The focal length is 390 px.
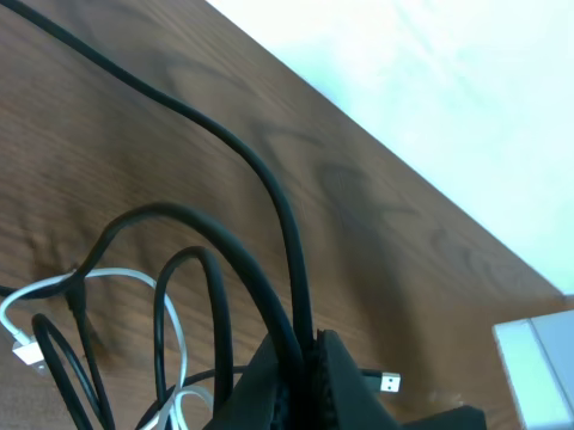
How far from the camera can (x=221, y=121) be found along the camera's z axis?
1.252 feet

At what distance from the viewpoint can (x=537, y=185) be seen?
0.554 m

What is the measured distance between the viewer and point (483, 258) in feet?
2.190

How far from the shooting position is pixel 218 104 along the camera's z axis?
1.256 ft

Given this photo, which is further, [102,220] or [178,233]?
[178,233]

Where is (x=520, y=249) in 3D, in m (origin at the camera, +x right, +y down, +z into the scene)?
(0.459, 0.067, 0.740)

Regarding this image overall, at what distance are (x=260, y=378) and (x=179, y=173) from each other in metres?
0.295

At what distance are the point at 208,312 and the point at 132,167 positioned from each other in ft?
0.441

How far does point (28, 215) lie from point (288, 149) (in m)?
0.250

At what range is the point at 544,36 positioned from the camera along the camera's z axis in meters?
0.353

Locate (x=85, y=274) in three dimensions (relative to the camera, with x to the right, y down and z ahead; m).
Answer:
(-0.141, 0.042, 0.276)

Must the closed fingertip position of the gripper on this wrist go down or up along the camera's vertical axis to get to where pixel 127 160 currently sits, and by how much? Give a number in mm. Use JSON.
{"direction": "up", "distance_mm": 78}

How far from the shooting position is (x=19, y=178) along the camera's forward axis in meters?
0.268

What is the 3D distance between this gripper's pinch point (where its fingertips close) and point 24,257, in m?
0.240

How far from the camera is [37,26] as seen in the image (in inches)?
11.64

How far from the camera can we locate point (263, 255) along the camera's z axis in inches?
14.89

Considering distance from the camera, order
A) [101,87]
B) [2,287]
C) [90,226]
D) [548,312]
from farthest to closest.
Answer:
[548,312] > [101,87] > [90,226] > [2,287]

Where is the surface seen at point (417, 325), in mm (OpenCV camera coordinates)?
(175, 148, 509)

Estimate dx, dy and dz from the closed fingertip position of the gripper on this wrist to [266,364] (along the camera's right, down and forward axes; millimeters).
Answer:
(-7, -6, -21)

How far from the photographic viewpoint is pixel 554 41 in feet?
1.168

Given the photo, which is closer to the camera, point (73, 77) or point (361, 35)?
point (73, 77)

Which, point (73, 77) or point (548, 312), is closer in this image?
point (73, 77)

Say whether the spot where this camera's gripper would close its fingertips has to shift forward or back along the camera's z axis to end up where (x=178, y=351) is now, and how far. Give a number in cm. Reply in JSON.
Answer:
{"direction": "forward", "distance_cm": 21.3}

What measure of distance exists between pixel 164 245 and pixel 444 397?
0.428 metres

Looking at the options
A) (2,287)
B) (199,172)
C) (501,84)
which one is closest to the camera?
(2,287)

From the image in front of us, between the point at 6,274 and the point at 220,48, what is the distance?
278 mm

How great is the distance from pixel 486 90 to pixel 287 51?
22.7 cm
